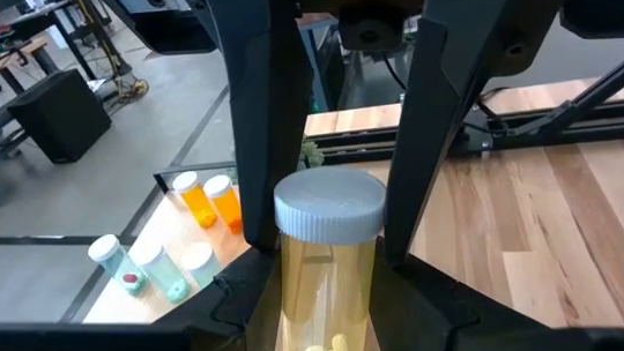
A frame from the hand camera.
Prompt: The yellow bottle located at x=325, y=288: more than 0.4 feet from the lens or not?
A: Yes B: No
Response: B

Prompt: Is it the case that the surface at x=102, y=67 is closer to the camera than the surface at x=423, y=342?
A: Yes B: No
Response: B

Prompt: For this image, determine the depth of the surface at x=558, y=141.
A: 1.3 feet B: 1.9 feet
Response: B

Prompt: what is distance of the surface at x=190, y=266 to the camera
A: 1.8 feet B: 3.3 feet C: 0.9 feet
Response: C

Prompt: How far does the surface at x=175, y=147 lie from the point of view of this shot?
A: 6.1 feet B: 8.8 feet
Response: B

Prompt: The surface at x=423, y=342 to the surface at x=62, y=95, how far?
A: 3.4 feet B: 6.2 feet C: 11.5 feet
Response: C

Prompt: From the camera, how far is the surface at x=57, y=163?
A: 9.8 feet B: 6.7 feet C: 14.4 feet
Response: A

